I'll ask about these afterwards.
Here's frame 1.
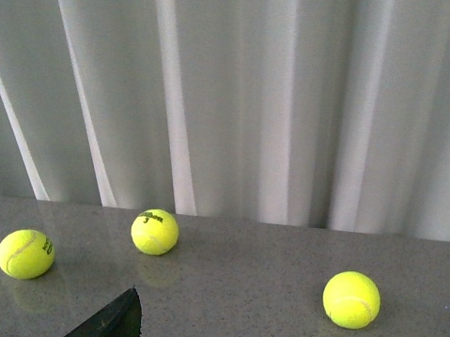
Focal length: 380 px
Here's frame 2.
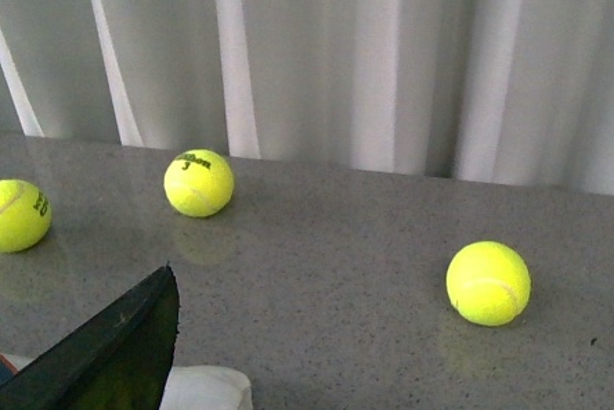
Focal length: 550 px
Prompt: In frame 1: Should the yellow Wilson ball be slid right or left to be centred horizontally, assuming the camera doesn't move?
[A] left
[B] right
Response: [B] right

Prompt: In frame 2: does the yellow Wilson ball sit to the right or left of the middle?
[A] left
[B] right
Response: [A] left

